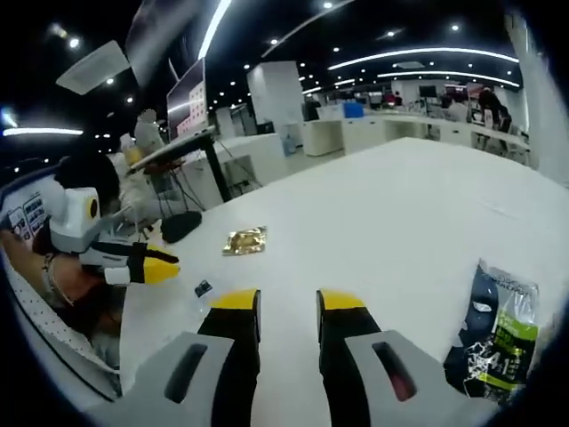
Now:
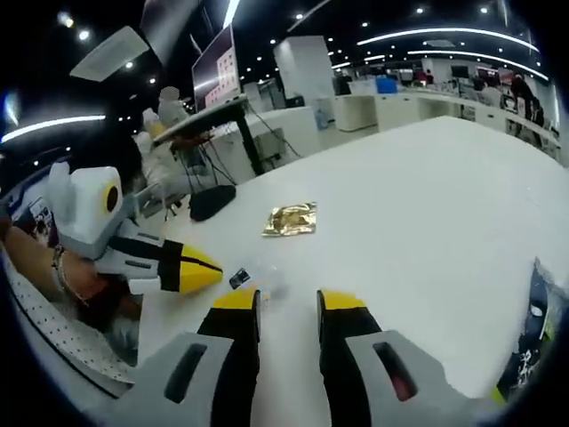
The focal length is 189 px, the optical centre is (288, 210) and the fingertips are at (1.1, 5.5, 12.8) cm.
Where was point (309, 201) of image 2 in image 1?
[261, 225]
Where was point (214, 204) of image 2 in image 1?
[184, 227]
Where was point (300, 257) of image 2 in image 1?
[255, 272]
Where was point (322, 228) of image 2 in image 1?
[273, 247]
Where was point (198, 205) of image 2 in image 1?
[169, 228]
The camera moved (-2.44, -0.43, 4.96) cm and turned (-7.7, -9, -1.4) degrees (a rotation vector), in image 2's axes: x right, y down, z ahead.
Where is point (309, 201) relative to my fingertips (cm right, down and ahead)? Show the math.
Same point in image 1: (261, 225)
Lens distortion: small
Without the rotation = (261, 225) rotated by (7.7, 9, 1.4) degrees = (291, 199)
Parallax in x = 291 − 309 = -18 px
Pixels from centre = 291 − 288 = 3 px
Depth = (focal length × move right − pixels from centre × move ahead) / parallax = (189 × (-2.44) − 3 × 4.96) / (-18) = (-461.16 − 14.88) / (-18) = -476.04 / (-18) = 26.4 cm
Right of the camera ≈ 3.1 cm
Down from the camera ≈ -1.2 cm
Offset = (right, down, depth) − fingertips = (3.1, -1.2, 26.4) − (1.1, 5.5, 12.8) = (2.0, -6.7, 13.6) cm
Is that point where the fingertips would close? no
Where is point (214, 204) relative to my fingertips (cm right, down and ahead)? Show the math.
Same point in image 1: (184, 227)
Lens distortion: too large to triangulate
Estimated depth ≈ 31.8 cm
Right of the camera ≈ -13.1 cm
Down from the camera ≈ -1.0 cm
Offset = (right, down, depth) − fingertips = (-13.1, -1.0, 31.8) − (1.1, 5.5, 12.8) = (-14.2, -6.5, 19.0) cm
Is that point where the fingertips would close? no
